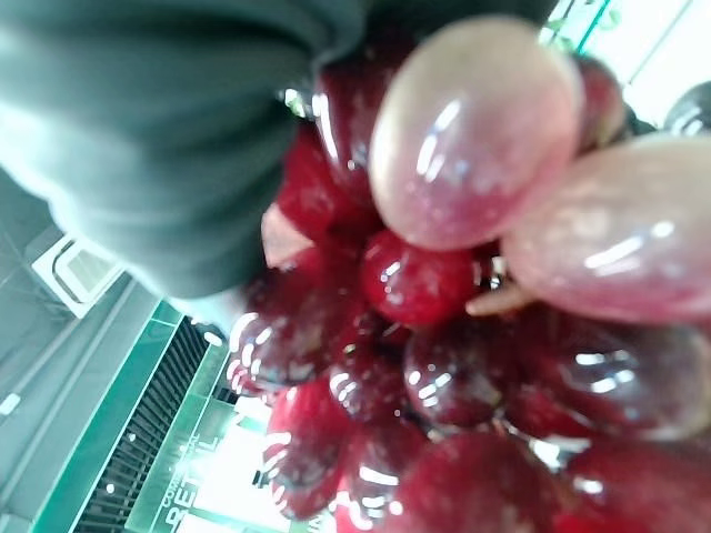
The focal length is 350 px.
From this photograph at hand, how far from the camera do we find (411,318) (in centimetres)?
8.0

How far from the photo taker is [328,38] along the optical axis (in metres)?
0.064

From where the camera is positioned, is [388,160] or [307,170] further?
[307,170]

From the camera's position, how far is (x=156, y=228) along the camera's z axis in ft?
0.233

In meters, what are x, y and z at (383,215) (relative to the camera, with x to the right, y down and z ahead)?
(0.009, -0.014, 0.072)

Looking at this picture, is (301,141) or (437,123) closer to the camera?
(437,123)

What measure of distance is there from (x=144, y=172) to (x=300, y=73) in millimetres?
34

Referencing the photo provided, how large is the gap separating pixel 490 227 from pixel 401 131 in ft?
0.114

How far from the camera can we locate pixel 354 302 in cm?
8.6

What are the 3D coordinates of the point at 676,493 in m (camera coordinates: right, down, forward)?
(0.086, 0.054, 0.089)

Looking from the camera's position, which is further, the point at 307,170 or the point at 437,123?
the point at 307,170

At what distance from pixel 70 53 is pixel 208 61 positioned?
0.018m

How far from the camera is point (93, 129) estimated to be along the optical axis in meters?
0.054

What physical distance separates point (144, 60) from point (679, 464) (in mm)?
146

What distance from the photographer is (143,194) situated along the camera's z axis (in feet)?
0.211

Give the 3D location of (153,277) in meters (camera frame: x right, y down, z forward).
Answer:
(-0.044, -0.001, 0.084)

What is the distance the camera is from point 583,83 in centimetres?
8.1

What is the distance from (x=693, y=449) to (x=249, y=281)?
0.125 meters

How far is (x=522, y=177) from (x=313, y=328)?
0.189 feet

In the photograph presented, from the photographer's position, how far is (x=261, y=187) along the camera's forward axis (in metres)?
0.076

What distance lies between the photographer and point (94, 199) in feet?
0.212
